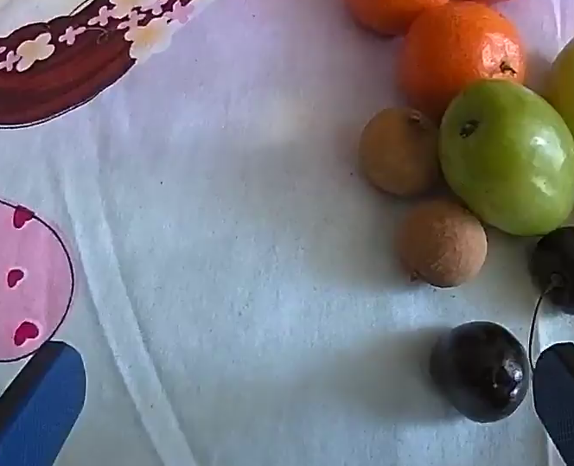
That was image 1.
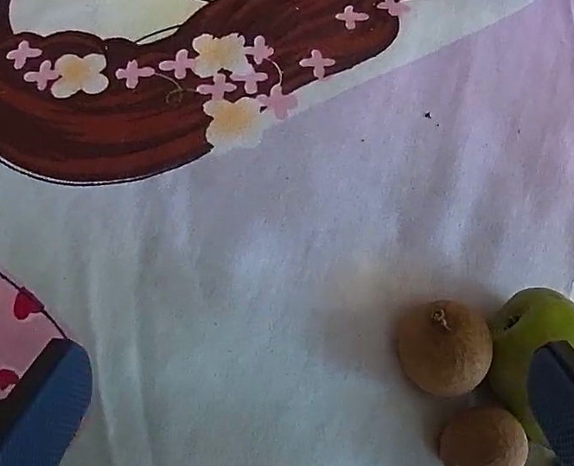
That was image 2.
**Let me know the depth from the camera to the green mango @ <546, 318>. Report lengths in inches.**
5.0

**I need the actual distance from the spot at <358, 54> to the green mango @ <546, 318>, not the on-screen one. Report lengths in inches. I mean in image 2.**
3.8

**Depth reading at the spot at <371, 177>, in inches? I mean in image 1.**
5.9

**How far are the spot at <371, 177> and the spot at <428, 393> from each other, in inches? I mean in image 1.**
2.5

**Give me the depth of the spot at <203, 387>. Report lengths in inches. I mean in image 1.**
5.6

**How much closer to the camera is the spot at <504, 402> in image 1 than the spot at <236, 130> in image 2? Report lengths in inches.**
0.8

